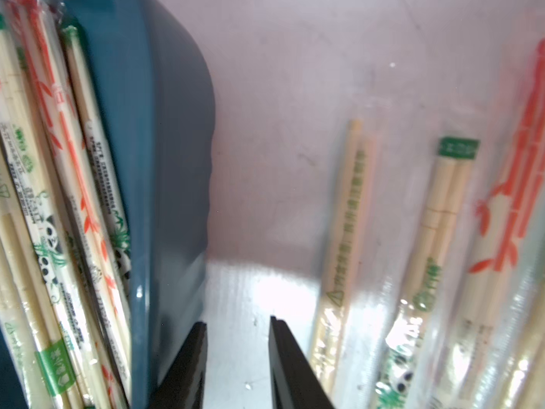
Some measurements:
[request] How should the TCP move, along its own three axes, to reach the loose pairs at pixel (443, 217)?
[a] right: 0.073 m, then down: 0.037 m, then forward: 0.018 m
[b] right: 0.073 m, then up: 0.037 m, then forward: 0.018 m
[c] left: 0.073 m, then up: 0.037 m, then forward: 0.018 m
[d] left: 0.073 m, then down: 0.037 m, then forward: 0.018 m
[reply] [b]
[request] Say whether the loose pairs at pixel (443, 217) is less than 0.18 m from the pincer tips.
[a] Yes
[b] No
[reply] [a]
